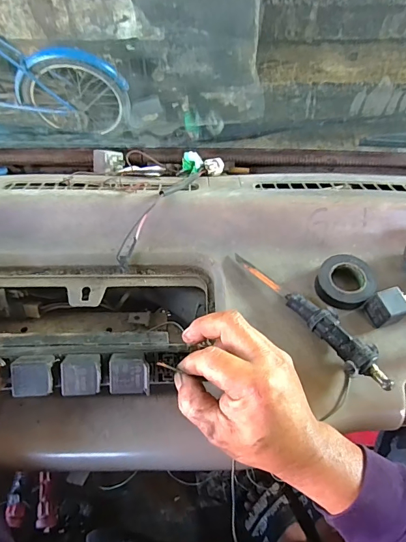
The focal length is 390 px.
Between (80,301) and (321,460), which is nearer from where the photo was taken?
(321,460)

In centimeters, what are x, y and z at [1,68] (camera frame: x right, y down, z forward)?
(-83.8, -82.6, 176.1)

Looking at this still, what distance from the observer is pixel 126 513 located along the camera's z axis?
0.770 metres

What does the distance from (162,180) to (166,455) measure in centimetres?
32.4

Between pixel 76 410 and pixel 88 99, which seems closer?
pixel 76 410

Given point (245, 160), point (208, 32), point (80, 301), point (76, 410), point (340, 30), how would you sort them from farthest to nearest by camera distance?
point (340, 30), point (208, 32), point (245, 160), point (80, 301), point (76, 410)

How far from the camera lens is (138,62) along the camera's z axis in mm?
1803

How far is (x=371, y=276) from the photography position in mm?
413

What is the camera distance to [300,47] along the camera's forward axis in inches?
76.64

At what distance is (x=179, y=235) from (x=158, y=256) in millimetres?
34

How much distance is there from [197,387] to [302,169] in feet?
1.225

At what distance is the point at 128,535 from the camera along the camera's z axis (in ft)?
1.592

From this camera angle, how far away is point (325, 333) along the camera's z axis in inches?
14.81

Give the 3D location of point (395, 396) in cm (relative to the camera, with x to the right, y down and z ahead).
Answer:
(18.7, 12.3, 36.8)

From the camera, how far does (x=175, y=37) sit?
1720 millimetres

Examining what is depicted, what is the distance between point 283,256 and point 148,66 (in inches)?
65.15

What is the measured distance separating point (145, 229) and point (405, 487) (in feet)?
1.149

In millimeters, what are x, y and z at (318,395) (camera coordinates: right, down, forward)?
(109, 120, 361)

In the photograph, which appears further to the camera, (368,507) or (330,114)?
(330,114)

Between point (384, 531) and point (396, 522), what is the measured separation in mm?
12

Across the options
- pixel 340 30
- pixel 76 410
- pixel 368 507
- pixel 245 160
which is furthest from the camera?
pixel 340 30

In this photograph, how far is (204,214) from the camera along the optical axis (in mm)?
449

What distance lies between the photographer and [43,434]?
34.5 centimetres
